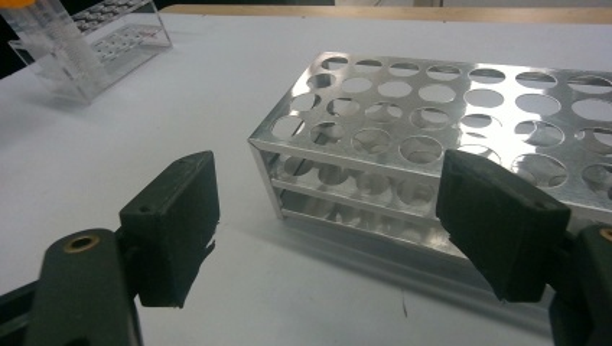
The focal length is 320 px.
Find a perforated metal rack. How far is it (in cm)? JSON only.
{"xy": [355, 133], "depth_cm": 15.8}
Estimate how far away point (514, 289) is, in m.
0.074
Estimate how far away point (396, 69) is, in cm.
20.3
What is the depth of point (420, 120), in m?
0.159
